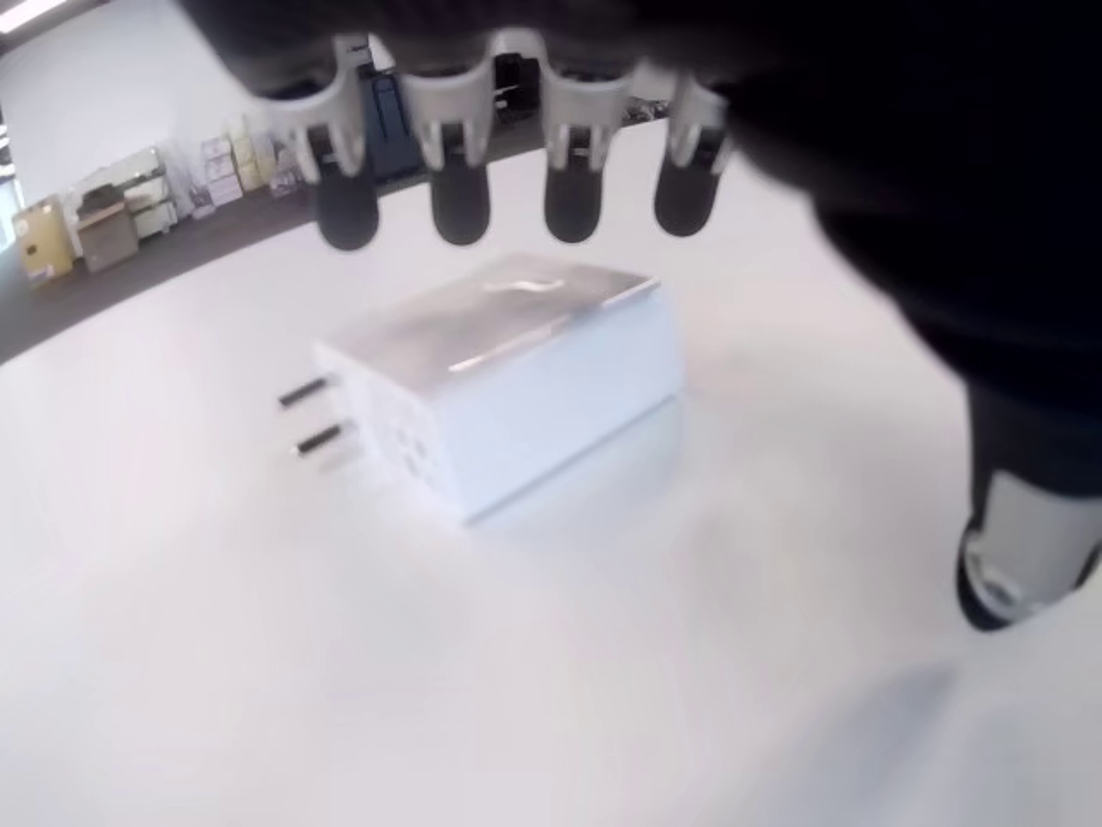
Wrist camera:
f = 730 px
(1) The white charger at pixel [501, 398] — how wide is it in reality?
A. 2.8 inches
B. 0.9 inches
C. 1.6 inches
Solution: A
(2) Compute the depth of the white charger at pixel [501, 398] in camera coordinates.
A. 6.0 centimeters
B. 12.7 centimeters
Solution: B
